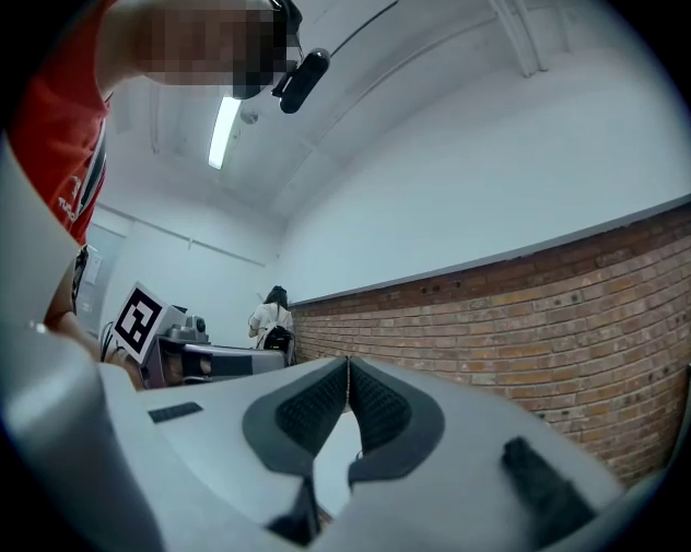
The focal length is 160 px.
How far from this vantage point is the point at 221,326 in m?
2.113

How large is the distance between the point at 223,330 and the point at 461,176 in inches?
126.20

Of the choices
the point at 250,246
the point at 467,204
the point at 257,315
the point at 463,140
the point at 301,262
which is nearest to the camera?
the point at 467,204

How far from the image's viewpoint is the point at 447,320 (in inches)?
30.46

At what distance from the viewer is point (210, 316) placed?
6.689ft

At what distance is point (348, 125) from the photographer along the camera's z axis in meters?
1.548

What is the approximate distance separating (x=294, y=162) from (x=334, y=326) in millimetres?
2273

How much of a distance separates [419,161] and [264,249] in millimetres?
2799

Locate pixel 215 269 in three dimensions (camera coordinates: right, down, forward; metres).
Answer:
(-2.062, -0.107, 2.247)

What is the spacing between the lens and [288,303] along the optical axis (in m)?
2.062

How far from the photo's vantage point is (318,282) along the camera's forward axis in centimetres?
160.4

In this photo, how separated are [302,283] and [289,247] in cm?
109.9

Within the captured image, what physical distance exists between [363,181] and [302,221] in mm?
1393

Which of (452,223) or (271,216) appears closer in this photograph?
(452,223)

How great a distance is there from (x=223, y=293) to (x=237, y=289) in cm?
23.8

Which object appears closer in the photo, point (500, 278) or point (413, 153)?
point (500, 278)

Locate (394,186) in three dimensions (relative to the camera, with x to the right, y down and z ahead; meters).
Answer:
(0.386, -0.715, 1.198)

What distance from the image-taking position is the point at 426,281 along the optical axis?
0.932m

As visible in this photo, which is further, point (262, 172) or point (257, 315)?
point (262, 172)

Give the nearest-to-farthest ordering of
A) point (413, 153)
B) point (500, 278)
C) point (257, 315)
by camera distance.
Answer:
point (500, 278) → point (413, 153) → point (257, 315)

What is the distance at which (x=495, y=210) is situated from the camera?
0.600m

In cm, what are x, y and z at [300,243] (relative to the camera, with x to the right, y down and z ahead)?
(-67.1, -48.6, 237.8)

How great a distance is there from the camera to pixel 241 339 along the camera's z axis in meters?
2.258
